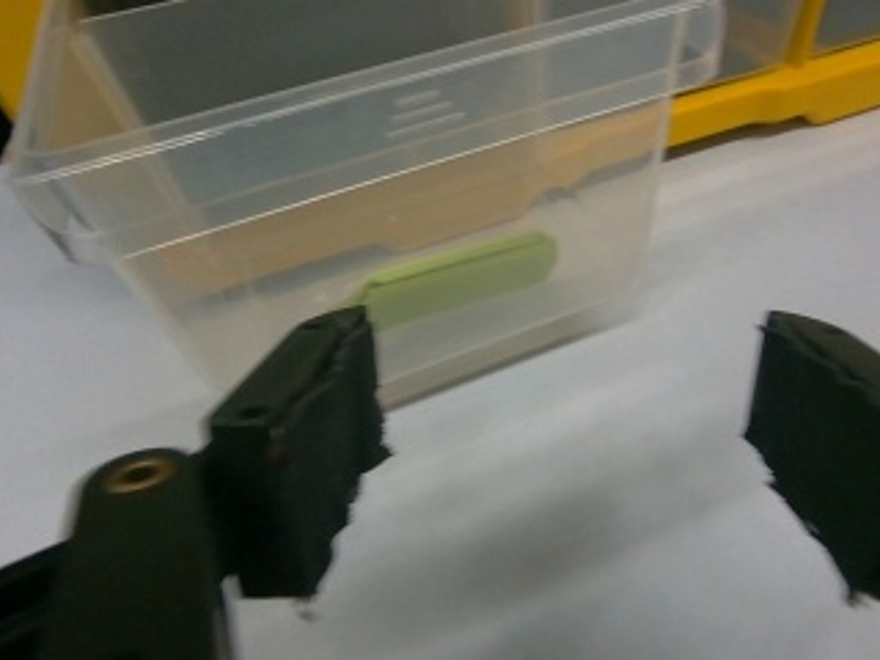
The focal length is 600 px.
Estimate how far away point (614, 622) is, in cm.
13.3
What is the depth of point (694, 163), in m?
0.247
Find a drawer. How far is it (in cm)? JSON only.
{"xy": [336, 177], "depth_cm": 9.6}
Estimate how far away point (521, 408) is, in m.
0.173
